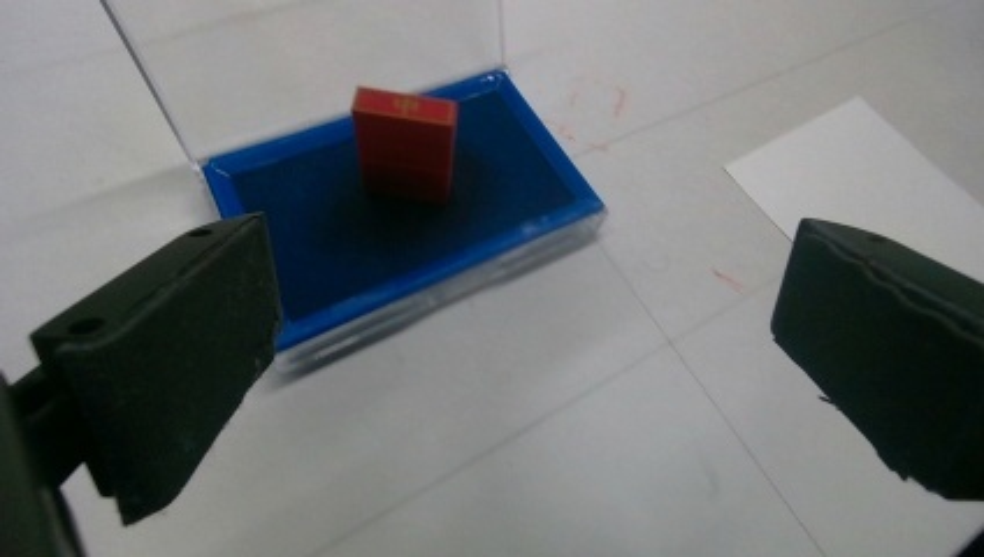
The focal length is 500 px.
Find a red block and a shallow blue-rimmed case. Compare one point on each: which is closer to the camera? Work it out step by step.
Red block: pixel (404, 121), depth ≈ 15.8 cm
Shallow blue-rimmed case: pixel (381, 258), depth ≈ 17.9 cm
Depths: 15.8 < 17.9
Closer: red block
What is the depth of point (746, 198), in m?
0.23
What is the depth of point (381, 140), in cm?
16.5
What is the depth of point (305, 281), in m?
0.17
